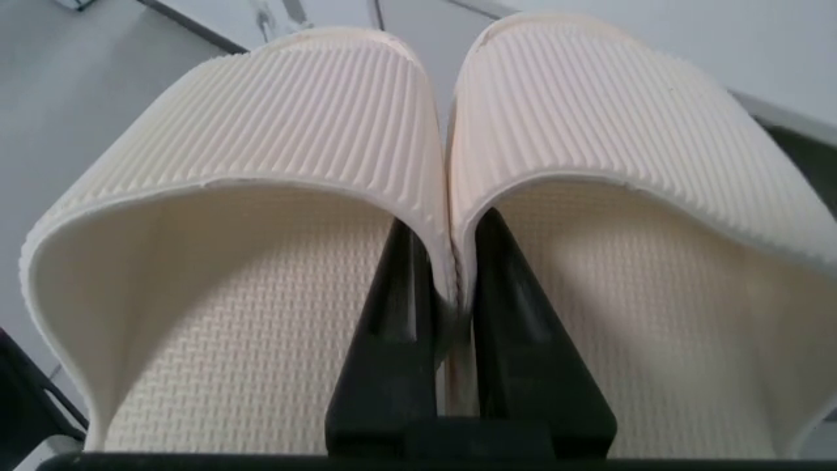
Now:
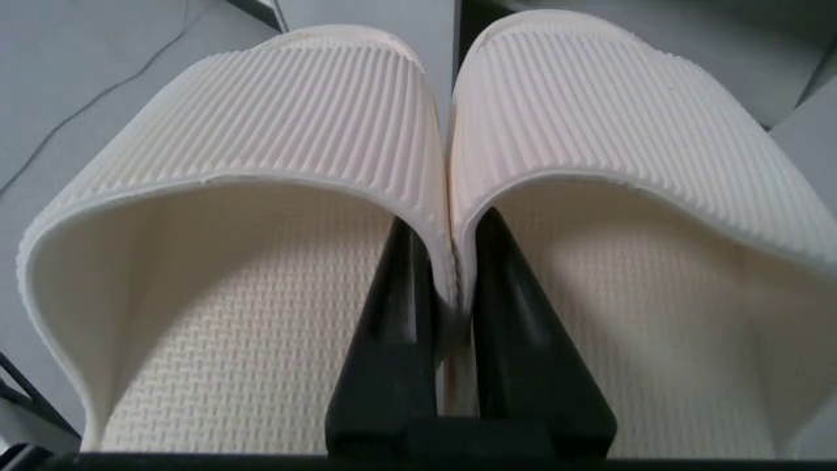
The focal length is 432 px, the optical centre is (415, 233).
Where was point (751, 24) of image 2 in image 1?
out of view
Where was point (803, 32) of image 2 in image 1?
out of view
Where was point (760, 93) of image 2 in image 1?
out of view
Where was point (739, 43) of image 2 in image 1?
out of view
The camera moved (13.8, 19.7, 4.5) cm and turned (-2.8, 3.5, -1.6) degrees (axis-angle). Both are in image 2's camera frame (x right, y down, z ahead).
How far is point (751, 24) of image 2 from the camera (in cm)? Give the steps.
Match in image 1: out of view, so can't triangulate
Estimated depth: about 40.6 cm
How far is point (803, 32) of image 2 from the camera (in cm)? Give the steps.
Match in image 1: out of view, so can't triangulate
Estimated depth: about 40.0 cm
